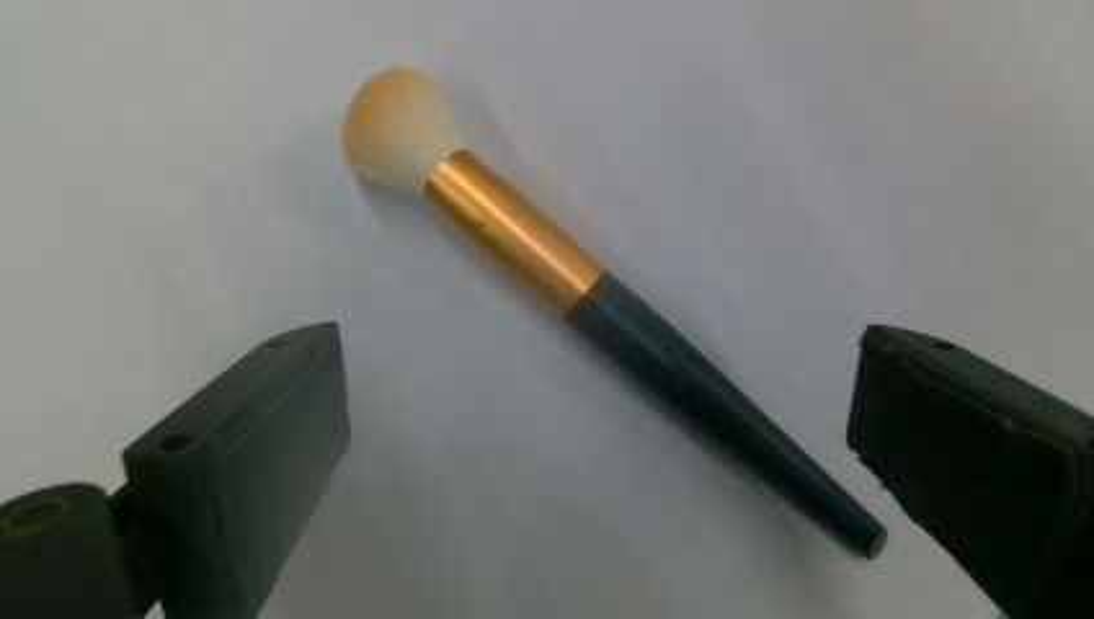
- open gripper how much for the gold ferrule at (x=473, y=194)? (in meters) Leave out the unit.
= 0.015
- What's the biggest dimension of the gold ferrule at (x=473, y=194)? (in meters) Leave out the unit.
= 0.046
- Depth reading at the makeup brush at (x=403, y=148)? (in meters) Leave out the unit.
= 0.132
